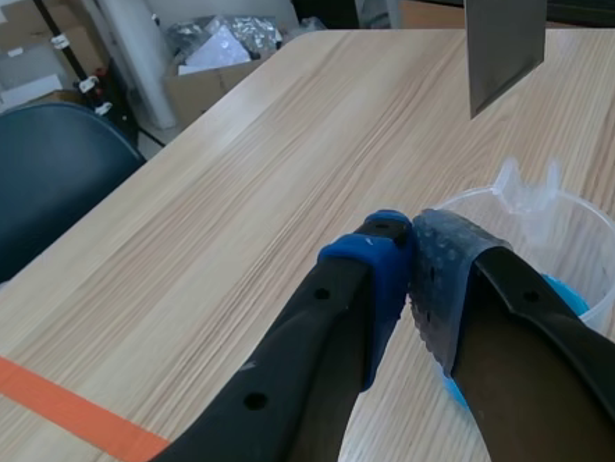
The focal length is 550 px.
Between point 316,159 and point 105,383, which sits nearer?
point 105,383

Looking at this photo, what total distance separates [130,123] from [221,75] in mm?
407

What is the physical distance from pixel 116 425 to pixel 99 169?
1.034 feet

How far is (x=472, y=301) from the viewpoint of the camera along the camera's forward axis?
89 millimetres

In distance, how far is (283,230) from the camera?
1.366 feet

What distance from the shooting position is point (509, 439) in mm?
79

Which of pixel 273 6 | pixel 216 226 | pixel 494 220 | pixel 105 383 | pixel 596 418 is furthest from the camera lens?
pixel 273 6

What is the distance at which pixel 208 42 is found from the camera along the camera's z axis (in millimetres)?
2232

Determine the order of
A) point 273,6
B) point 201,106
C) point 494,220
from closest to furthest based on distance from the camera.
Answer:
point 494,220
point 201,106
point 273,6

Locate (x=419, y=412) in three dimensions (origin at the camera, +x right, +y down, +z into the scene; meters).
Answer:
(0.057, 0.092, 0.272)

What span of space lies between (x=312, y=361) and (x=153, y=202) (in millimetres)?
449

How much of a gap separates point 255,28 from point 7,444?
6.934 ft

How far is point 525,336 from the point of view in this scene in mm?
73

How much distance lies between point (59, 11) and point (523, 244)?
2314 mm

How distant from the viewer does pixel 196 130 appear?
58.3 centimetres

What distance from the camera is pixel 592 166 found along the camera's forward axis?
1.245ft

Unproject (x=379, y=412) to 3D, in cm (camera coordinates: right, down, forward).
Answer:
(3.7, 9.4, 27.8)

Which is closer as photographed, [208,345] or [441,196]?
[208,345]

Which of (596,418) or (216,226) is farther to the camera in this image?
(216,226)

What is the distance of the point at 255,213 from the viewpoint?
0.44 meters

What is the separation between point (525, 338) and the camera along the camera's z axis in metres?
0.07

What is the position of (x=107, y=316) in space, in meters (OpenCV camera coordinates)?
(-0.138, 0.060, 0.392)

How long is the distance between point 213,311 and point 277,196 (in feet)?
0.40
